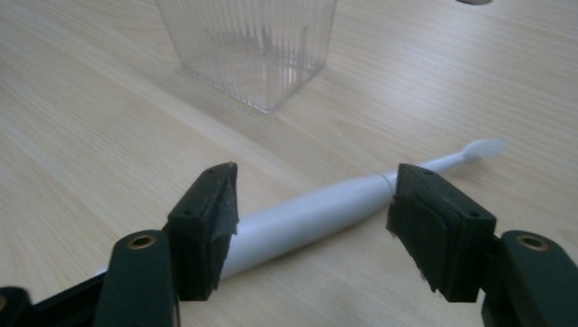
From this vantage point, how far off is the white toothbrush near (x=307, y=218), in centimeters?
I'd say 14.8 centimeters.
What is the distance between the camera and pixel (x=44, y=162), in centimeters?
The depth is 19.3 centimeters.
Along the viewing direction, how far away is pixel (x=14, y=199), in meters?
I'd estimate 0.177 meters.
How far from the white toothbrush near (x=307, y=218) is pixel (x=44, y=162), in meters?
0.178 meters or so.
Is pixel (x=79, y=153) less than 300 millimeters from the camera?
Yes
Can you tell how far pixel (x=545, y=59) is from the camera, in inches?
About 10.2 inches.
